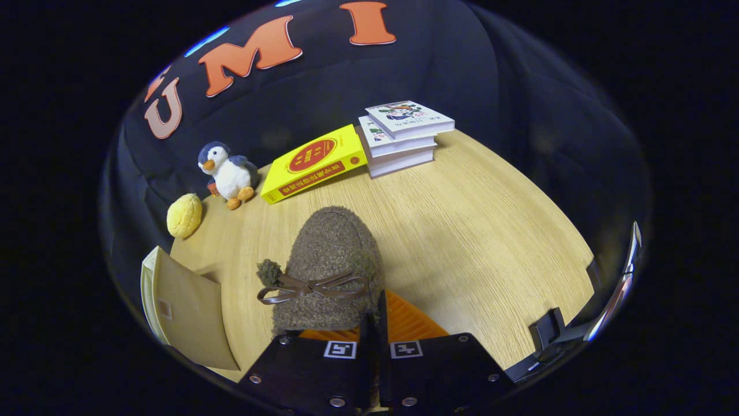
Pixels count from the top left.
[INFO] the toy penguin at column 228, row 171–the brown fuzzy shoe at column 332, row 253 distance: 49.9 cm
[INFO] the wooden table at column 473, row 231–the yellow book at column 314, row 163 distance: 35.2 cm
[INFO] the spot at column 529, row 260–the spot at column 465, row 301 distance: 12.7 cm
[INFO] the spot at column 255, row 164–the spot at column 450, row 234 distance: 74.9 cm
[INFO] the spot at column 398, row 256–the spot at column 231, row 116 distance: 75.4 cm
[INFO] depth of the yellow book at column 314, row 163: 38.9 cm
